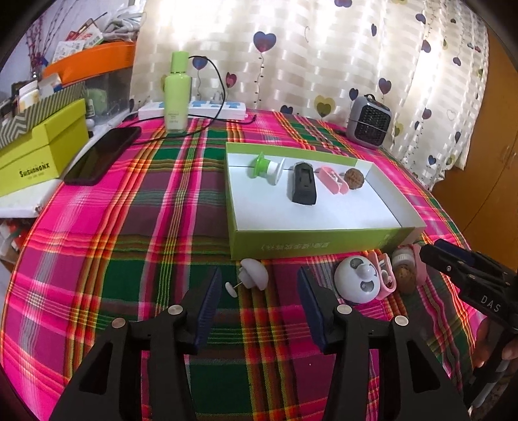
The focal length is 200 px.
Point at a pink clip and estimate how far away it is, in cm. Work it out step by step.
Position in the image: (326, 174)
Opposite edges: (319, 168), (345, 193)
Size in the image = sqrt((345 - 319)^2 + (193 - 168)^2) = 36 px
Actual size: about 4.9 cm
Depth = focal length * actual size / size in the image = 200 * 4.9 / 36 = 27.2 cm
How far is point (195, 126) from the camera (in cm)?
35.0
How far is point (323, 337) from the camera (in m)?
0.066
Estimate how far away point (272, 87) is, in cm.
47.9
